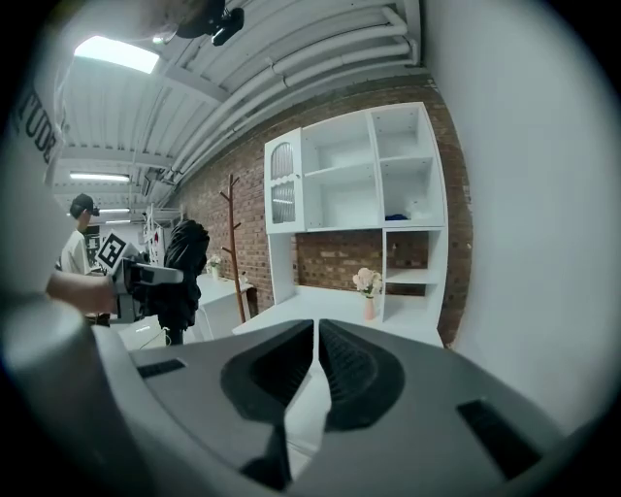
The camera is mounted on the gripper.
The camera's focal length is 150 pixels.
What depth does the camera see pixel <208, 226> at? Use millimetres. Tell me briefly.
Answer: I'd estimate 1898 mm.
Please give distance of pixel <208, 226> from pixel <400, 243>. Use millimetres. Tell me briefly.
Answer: Roughly 2395 mm.
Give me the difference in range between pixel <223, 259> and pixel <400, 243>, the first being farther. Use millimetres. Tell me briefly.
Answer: Approximately 886 mm.
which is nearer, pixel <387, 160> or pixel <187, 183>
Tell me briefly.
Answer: Looks like pixel <387, 160>.
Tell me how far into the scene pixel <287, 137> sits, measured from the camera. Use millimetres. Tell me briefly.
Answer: Pixel <287, 137> sits about 798 mm away.
